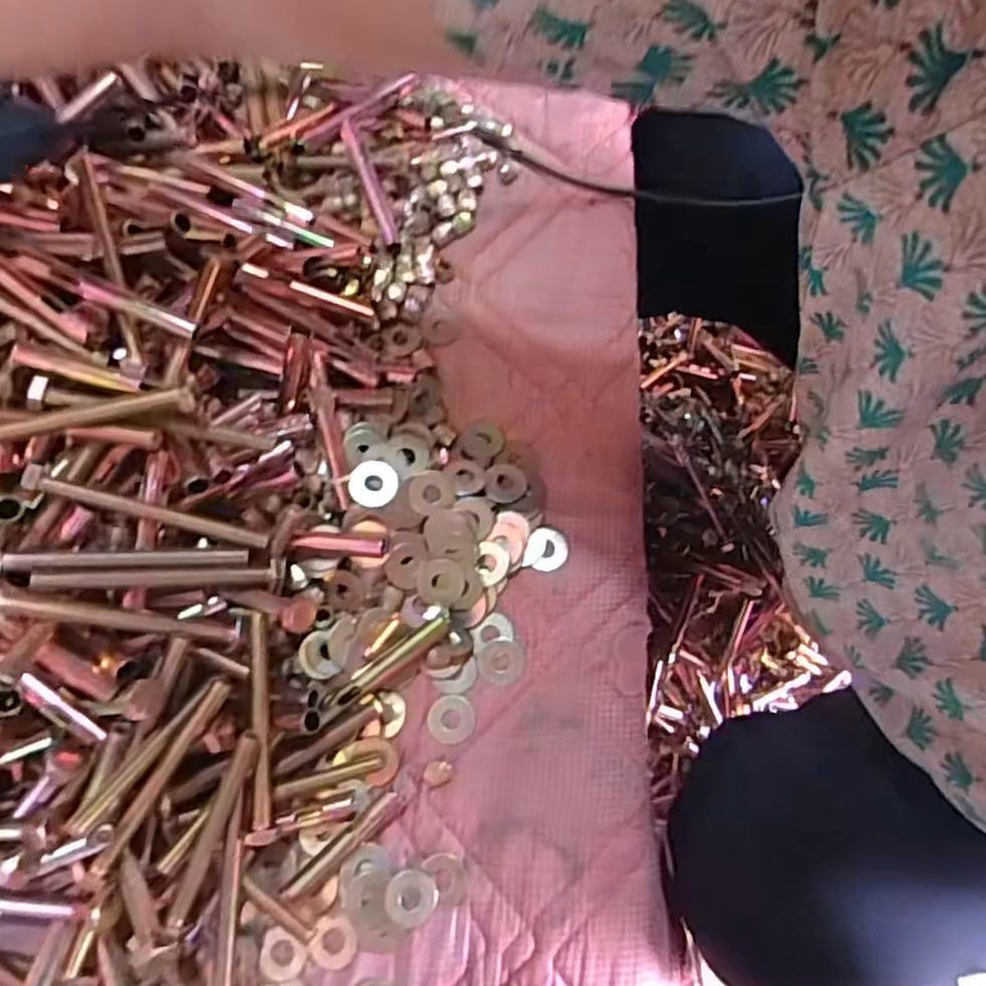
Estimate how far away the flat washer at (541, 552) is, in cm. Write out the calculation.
Endpoints: (523, 552), (568, 552)
Real size ≈ 2.5 cm
Size in the image = 568 - 523 = 45 px
Focal length ≈ 700 px
Depth = focal length * real size / size in the image = 700 * 2.5 / 45 = 38.9 cm
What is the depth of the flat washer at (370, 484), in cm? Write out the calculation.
Endpoints: (347, 484), (399, 484)
Real size ≈ 2.8 cm
Size in the image = 399 - 347 = 52 px
Depth = focal length * real size / size in the image = 700 * 2.8 / 52 = 37.7 cm
